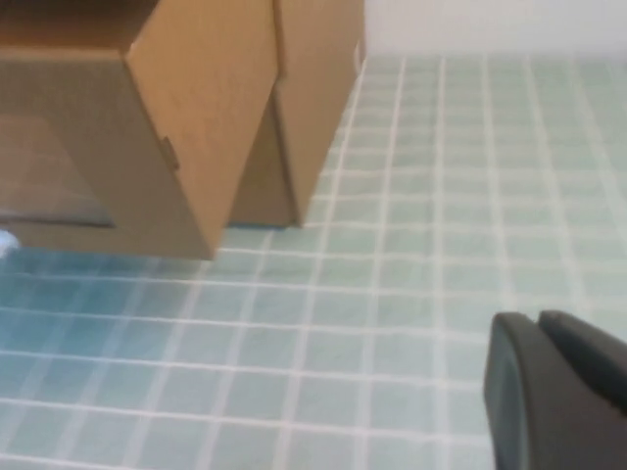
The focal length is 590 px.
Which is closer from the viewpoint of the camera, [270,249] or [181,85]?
[181,85]

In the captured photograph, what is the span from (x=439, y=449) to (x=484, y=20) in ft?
1.706

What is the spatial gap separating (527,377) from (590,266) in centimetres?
39.5

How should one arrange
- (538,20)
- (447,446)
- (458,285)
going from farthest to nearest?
1. (538,20)
2. (458,285)
3. (447,446)

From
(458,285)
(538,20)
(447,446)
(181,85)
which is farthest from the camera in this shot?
(538,20)

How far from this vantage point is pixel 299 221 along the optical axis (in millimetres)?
506

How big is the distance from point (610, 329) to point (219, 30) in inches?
12.10

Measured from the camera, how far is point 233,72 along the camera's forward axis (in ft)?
1.055

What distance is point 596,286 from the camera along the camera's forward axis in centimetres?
42.1

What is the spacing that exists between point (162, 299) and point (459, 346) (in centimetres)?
23.0

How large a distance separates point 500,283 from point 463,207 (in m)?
0.093

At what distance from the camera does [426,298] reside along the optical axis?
1.420 feet

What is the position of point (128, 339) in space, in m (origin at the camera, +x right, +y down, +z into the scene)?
(-0.132, 0.073, 0.444)

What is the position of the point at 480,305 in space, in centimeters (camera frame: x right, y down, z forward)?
(12.4, 4.6, 42.1)

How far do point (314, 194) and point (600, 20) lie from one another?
389mm

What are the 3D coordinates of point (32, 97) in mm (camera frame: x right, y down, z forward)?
(-108, -57, 236)

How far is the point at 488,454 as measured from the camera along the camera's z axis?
13.34 inches

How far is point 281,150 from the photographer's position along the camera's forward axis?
1.498 ft

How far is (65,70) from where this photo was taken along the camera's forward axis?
0.222 m

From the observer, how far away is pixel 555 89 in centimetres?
62.8

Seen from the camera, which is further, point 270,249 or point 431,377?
point 270,249

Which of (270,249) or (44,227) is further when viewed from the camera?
(270,249)

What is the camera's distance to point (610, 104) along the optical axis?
0.594 metres
